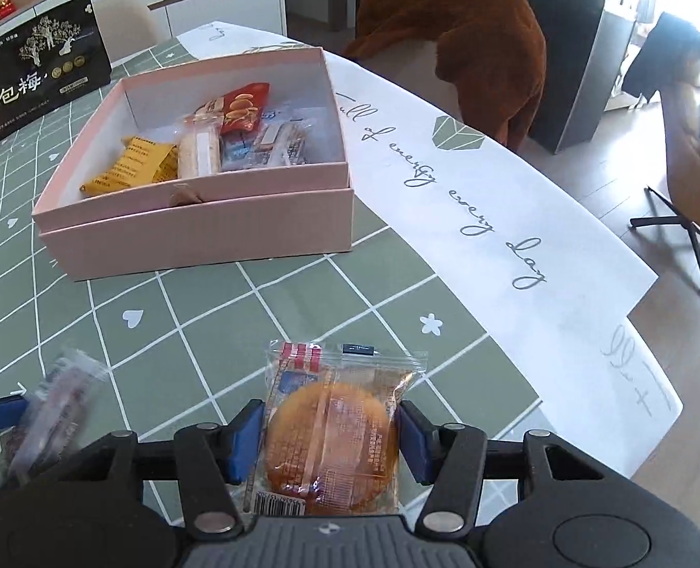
**Next, the distance between the pink box near [199, 226] and the spot at pixel [555, 444]. Answer in centimetres. Return JSON.**
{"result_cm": 20.2}

**Next, the distance between the spot at pixel [134, 449] and the pale bar near [202, 153]. Answer in centimetres. Return JSON.**
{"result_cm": 23.7}

**Next, the distance between the spot at pixel [205, 204] and the spot at pixel [410, 69]. Answer in centimetres. Return JSON.**
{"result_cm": 86.4}

**Next, the distance between the spot at pixel [537, 233] and the spot at pixel [276, 419]. Answer in centimetres. Return JSON.**
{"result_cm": 22.7}

**From the camera's point of view, is the spot at pixel [134, 449] or the spot at pixel [276, 419] farther away? Return JSON.**
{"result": "spot at pixel [276, 419]"}

